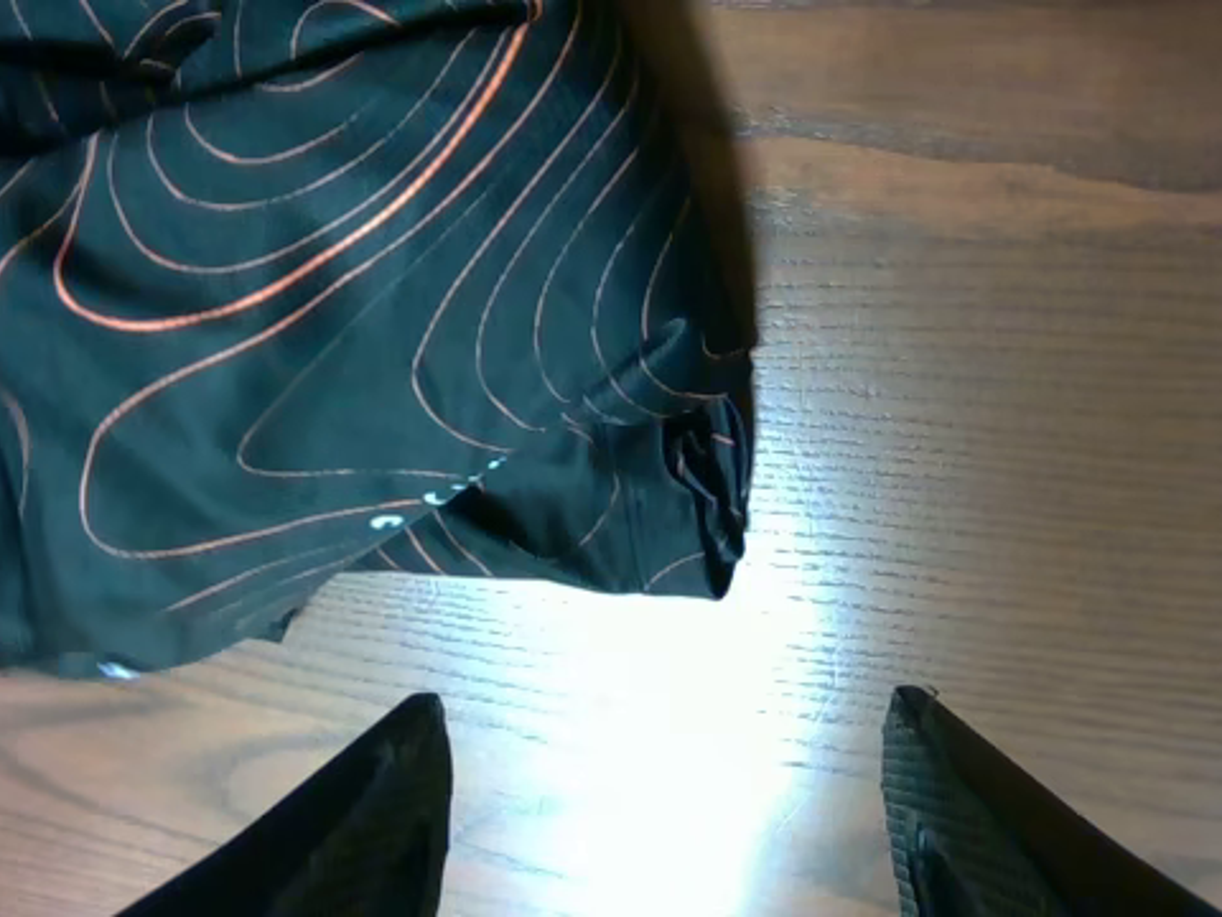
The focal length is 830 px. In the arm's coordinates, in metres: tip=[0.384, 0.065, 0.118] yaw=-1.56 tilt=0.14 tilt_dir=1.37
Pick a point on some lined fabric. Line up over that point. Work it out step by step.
Lined fabric: at (294, 304)
Spot straight below the gripper: (733, 403)
Gap right in the picture ~ -0.089 m
Gap up in the picture ~ 0.031 m
Picture right, in the arm's axes = (cos(yaw), sin(yaw)) = (cos(-1.56), sin(-1.56)) = (0.011, -1.000)
Picture up, in the arm's axes = (-sin(yaw), cos(yaw)) = (1.000, 0.011)
Move = gap right * picture right + gap up * picture up = -0.089 * (0.011, -1.000) + 0.031 * (1.000, 0.011) = (0.030, 0.089) m
Goal = tip + move = (0.384, 0.065) + (0.030, 0.089) = (0.414, 0.154) m
Length of the move = sqrt(0.030**2 + 0.089**2) = 0.094 m
Lined up before the move (within 0.02 m)? 0.094 >= 0.02, so no
